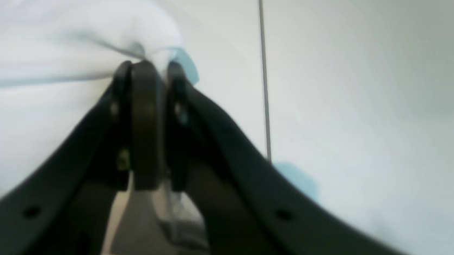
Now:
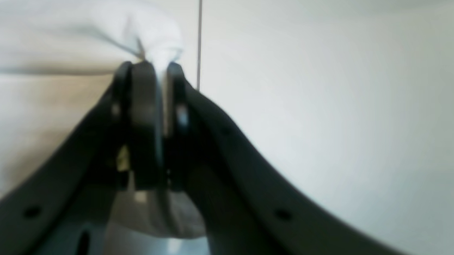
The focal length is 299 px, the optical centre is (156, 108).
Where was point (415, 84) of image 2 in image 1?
out of view
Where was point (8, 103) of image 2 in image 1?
hidden
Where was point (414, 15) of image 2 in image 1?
out of view
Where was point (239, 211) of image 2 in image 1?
on the gripper
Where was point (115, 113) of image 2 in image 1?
on the gripper
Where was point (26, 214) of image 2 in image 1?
on the gripper
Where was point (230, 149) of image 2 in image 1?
on the gripper
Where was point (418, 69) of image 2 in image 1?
out of view
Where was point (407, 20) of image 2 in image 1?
out of view
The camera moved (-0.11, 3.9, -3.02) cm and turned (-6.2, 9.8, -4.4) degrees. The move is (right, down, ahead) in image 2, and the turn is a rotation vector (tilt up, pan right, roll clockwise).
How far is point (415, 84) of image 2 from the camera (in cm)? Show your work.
Match in image 1: out of view, so can't triangulate
Estimated depth ≈ 14.9 cm
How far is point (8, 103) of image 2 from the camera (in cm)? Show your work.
Match in image 1: hidden, so can't triangulate
Estimated depth ≈ 14.1 cm
